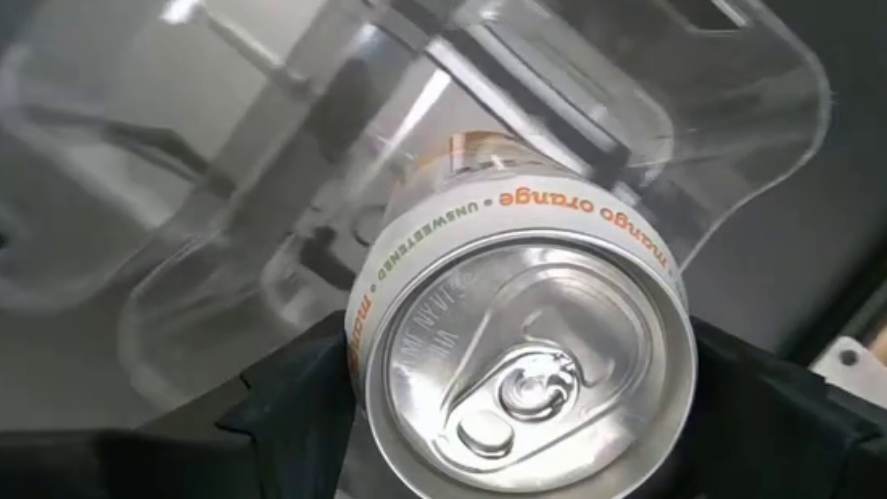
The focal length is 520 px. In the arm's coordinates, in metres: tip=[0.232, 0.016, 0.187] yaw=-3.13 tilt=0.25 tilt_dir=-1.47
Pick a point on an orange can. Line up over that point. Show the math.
Orange can: at (517, 343)
Spot straight below the gripper: (517, 328)
Gap right in the picture ≈ -0.002 m
Gap up in the picture ≈ 0.004 m
Picture right, in the arm's axes = (cos(yaw), sin(yaw)) = (cos(-3.13), sin(-3.13)) = (-1.000, -0.012)
Picture up, in the arm's axes = (-sin(yaw), cos(yaw)) = (0.012, -1.000)
Move = gap right * picture right + gap up * picture up = -0.002 * (-1.000, -0.012) + 0.004 * (0.012, -1.000) = (0.002, -0.004) m
Goal = tip + move = (0.232, 0.016) + (0.002, -0.004) = (0.234, 0.012) m
Length of the move = sqrt(0.002^2 + (-0.004)^2) = 0.004 m
Lined up before the move (within 0.02 m)? 0.004 < 0.02, so yes
